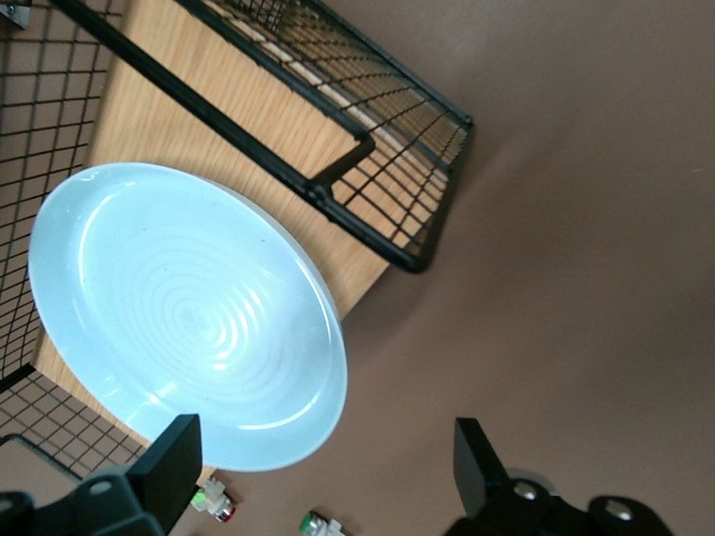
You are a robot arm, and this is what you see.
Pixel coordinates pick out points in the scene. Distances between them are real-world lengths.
Prompt: Let me check the distance from the spot at 174,334 to the spot at 580,490.
Response: 41.6 centimeters

Prompt: What distance separates the spot at 27,237 from the camera?
Response: 25.6 centimeters

Prompt: Depth estimate for the spot at 116,258, please.
Response: 23.0 centimeters

Prompt: Depth estimate for the spot at 580,490, please.
Response: 42.8 centimeters

Prompt: How far is the spot at 442,264 from where the picture was taken?
Response: 36.5 centimeters

Prompt: I want to know how far the spot at 174,334 is from the camera.
Response: 24.4 centimeters

Prompt: Of the two, the spot at 209,338 and the spot at 143,60, which is closest to the camera?
Response: the spot at 143,60

